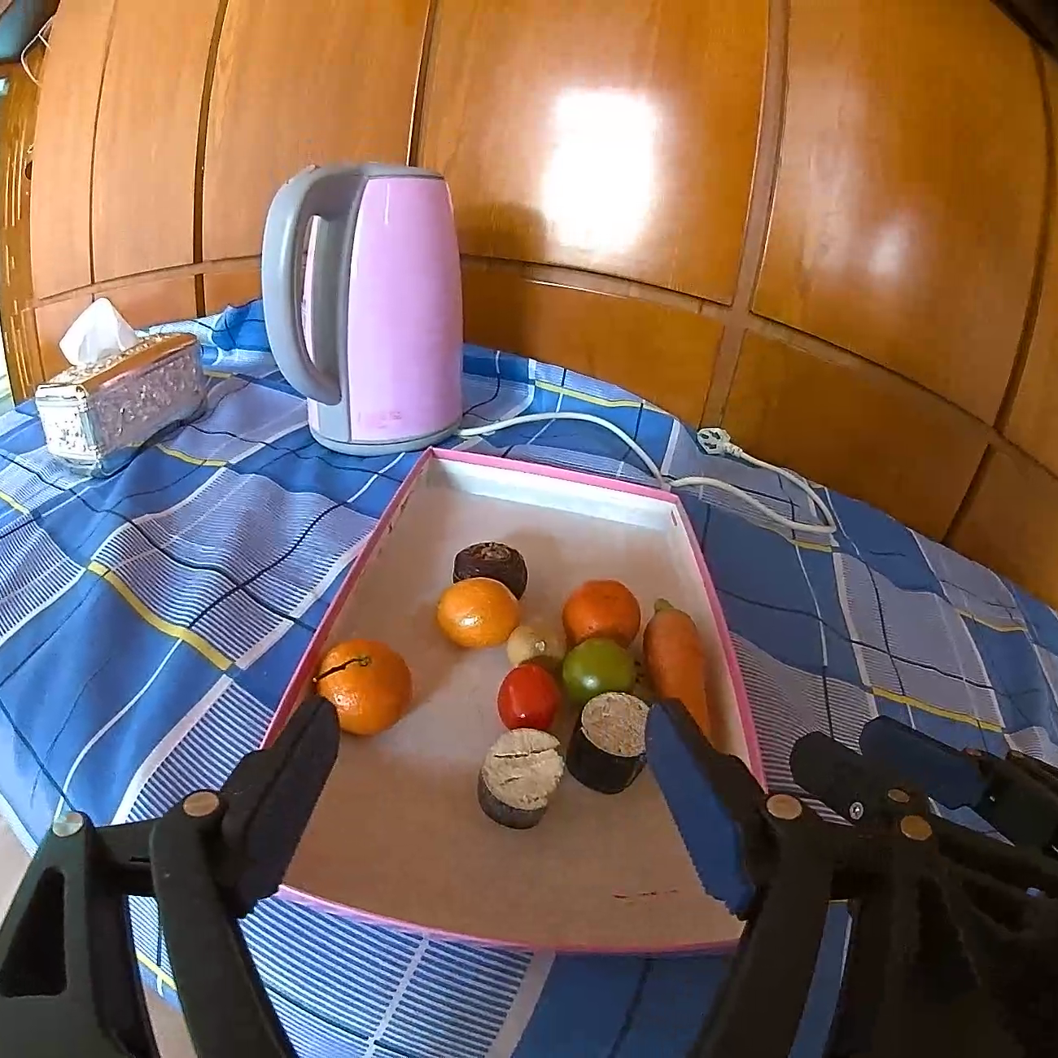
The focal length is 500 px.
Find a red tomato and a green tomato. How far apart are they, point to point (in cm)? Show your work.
Red tomato: pixel (528, 699), depth ≈ 20.0 cm
Green tomato: pixel (596, 666), depth ≈ 21.1 cm
Gap in the image plane ≈ 3.2 cm
Depth gap = 21.1 - 20.0 = 1.1 cm
Straight-line distance = √(gap in the image plane² + depth gap²) = √(3.2² + 1.1²) = 3.4 cm
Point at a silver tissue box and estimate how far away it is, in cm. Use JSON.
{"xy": [98, 413], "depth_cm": 33.7}
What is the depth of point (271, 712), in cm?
20.2
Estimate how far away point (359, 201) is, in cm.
28.1
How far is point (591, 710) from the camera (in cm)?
19.2
